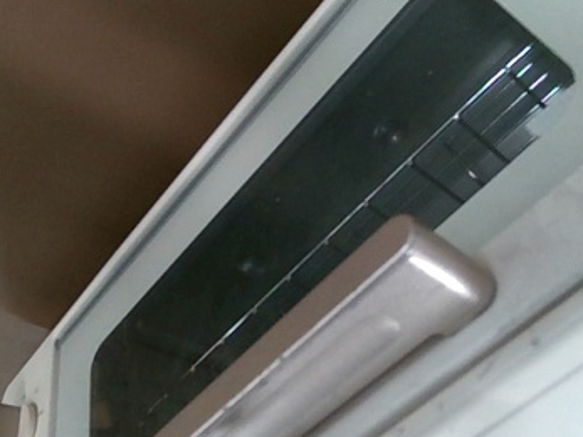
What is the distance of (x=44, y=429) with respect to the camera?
292 mm

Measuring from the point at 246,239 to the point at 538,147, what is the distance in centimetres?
17.8

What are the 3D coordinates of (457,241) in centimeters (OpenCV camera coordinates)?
(4.0, 0.6, 15.9)

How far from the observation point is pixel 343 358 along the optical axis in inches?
5.61

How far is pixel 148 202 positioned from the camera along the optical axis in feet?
1.111

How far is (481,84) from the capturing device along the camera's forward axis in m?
0.207

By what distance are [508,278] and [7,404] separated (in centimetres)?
27.8

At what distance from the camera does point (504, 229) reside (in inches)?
5.82

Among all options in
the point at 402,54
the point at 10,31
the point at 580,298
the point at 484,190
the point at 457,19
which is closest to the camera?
the point at 580,298

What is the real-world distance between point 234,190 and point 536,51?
0.439ft

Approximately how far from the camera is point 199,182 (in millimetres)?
286

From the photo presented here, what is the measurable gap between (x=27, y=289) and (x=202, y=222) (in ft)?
0.463

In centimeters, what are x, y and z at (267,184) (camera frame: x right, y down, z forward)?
(-1.0, -1.4, 27.5)

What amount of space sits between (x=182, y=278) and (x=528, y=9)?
185 mm

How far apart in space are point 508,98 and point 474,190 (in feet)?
0.212

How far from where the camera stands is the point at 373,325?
0.451ft

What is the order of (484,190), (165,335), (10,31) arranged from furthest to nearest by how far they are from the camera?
(165,335) > (10,31) > (484,190)

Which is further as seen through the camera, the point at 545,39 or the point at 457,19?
the point at 457,19

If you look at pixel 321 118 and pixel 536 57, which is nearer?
pixel 536 57

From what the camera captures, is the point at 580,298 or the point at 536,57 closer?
the point at 580,298

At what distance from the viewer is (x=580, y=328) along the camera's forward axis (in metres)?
0.127

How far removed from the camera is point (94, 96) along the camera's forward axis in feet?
0.966

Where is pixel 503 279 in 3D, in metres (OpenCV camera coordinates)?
(0.045, 0.013, 0.141)
